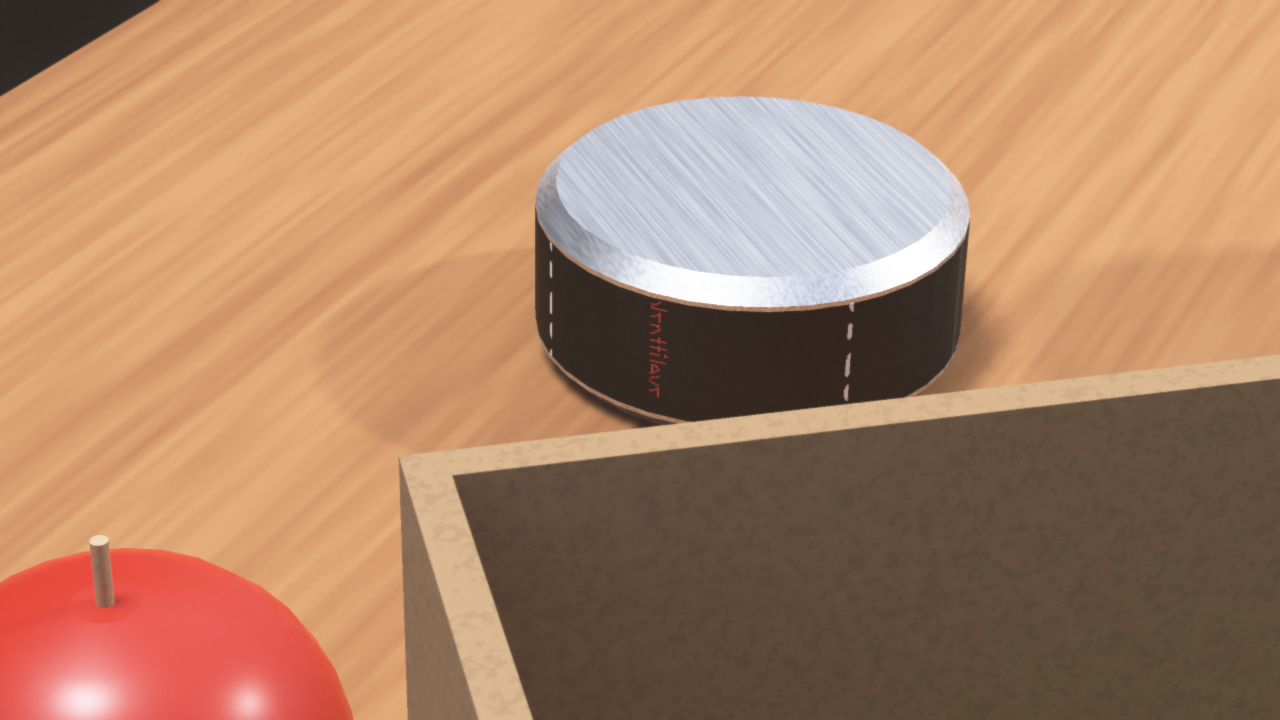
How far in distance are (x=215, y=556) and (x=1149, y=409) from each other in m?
0.223

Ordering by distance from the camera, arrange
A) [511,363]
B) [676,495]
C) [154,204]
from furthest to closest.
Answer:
1. [154,204]
2. [511,363]
3. [676,495]

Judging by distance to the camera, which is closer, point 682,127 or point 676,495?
point 676,495

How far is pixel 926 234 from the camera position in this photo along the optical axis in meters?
0.521

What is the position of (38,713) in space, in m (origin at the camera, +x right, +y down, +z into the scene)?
(-0.078, 0.046, 0.358)

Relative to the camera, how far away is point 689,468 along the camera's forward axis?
0.299 metres

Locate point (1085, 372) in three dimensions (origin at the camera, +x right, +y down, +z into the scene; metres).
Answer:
(0.088, 0.002, 0.546)

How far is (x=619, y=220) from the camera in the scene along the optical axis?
0.524 m

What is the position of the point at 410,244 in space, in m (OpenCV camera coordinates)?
(-0.049, -0.025, 0.587)

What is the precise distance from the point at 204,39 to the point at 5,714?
1.119 feet

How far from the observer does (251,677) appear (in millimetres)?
368

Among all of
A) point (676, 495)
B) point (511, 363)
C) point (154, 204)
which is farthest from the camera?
point (154, 204)

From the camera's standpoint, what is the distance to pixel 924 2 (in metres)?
0.702

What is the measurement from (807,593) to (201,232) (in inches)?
12.02

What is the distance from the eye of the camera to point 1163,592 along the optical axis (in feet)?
1.065

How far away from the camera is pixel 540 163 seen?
2.038 ft

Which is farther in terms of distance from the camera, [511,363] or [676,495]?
[511,363]

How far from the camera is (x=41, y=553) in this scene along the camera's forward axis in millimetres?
487

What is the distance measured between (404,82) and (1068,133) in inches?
6.18

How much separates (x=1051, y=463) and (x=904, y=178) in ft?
0.770

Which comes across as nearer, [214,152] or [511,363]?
[511,363]

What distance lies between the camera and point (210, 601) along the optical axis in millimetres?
376

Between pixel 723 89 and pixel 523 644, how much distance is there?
36.4 centimetres
